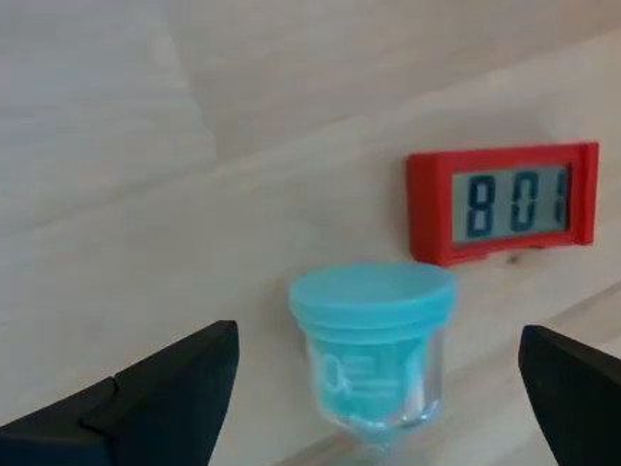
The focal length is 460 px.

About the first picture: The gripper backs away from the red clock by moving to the left.
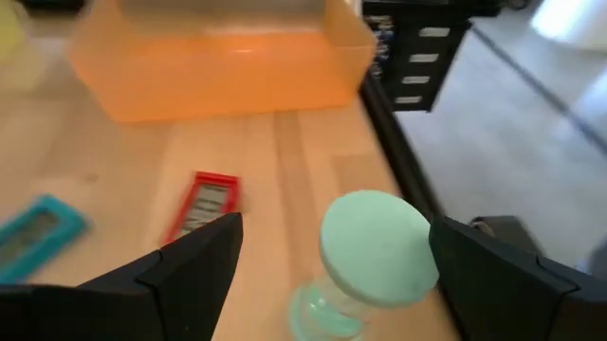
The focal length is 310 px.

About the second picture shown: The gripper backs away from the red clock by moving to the right.
